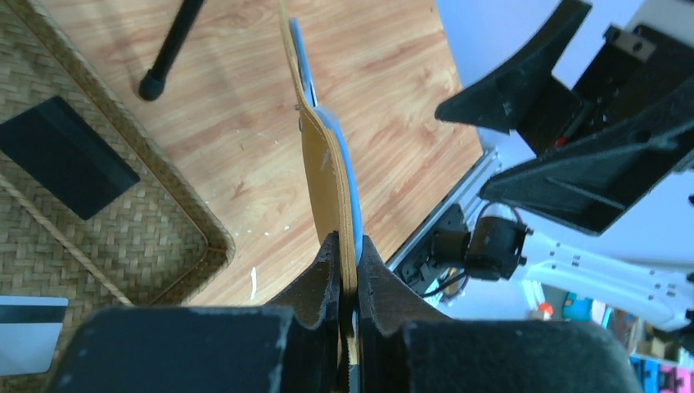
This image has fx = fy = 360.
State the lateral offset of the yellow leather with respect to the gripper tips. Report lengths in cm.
Left: 0.9 centimeters.
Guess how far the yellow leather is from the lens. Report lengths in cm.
12.6 centimeters.
